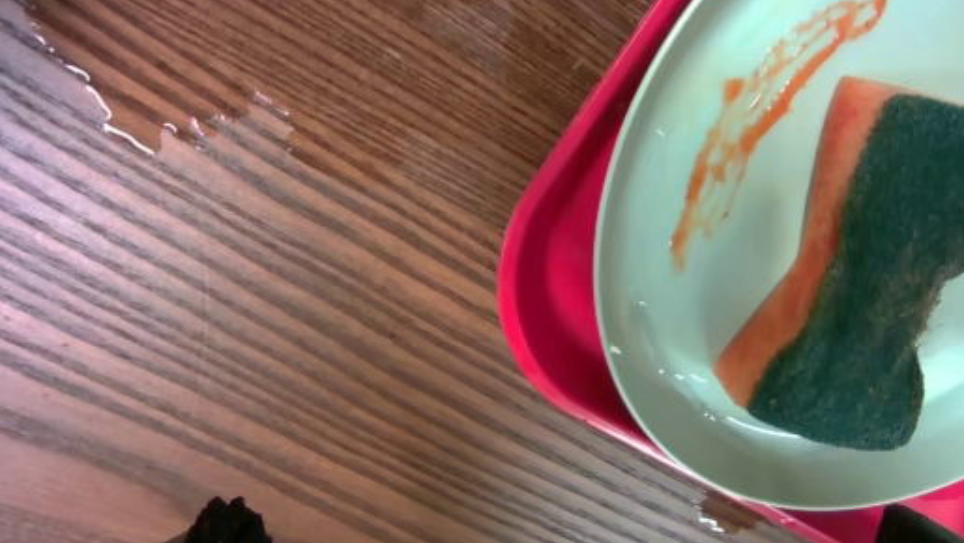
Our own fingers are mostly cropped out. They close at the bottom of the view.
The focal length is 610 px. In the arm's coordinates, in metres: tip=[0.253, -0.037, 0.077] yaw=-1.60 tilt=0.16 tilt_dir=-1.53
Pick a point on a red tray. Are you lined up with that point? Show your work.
Red tray: at (545, 264)
Going straight down, the gripper lands at: (524, 338)
Error right in the picture ≈ 0.007 m
Error up in the picture ≈ 0.015 m
Picture right, in the arm's axes = (cos(yaw), sin(yaw)) = (cos(-1.60), sin(-1.60)) = (-0.029, -1.000)
Picture up, in the arm's axes = (-sin(yaw), cos(yaw)) = (1.000, -0.029)
Move = error right · picture right + error up · picture up = 0.007 · (-0.029, -1.000) + 0.015 · (1.000, -0.029) = (0.015, -0.007) m
Goal = tip + move = (0.253, -0.037) + (0.015, -0.007) = (0.268, -0.044) m
Distance to move = √(0.015² + (-0.007)²) = 0.017 m
Lined up (within 0.02 m)? 0.017 < 0.02, so yes
